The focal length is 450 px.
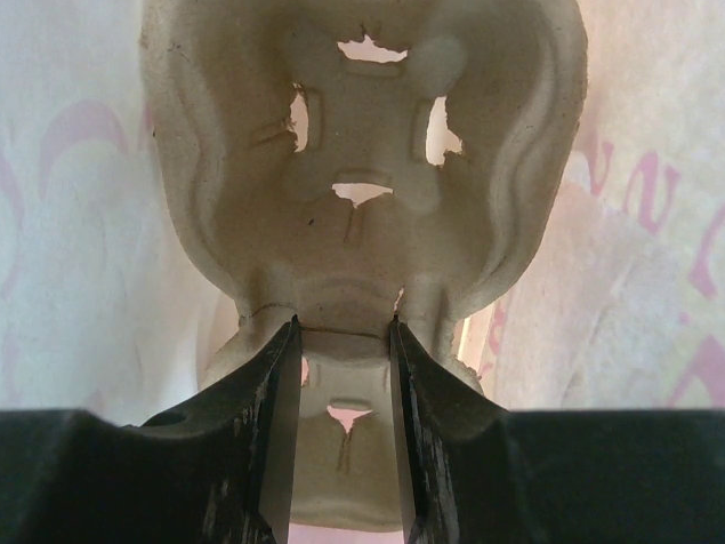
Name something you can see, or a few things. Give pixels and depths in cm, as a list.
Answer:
- pulp carrier (225,169): 12.9 cm

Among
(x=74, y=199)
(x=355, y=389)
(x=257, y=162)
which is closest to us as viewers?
(x=257, y=162)

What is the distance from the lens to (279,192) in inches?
5.94

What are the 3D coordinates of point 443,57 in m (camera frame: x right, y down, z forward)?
(0.023, -0.061, 0.127)

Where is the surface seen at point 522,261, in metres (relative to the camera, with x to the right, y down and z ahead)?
(0.047, -0.003, 0.132)

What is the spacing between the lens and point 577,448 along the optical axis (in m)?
0.03

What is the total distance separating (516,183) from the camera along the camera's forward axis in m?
0.12

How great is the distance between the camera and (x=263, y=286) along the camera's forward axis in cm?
14.4

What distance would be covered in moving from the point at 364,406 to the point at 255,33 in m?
0.13

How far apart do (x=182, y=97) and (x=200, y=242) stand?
0.134 feet

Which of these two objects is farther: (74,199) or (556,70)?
(74,199)

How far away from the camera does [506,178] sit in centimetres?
12.1

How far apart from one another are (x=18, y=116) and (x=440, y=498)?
202 mm

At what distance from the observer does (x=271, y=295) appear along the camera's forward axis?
14.5 cm

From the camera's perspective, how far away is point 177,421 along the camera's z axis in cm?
7.3

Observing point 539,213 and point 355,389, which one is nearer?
point 539,213

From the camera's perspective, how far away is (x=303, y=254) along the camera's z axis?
14.5 cm

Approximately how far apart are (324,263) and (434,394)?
6.7 cm
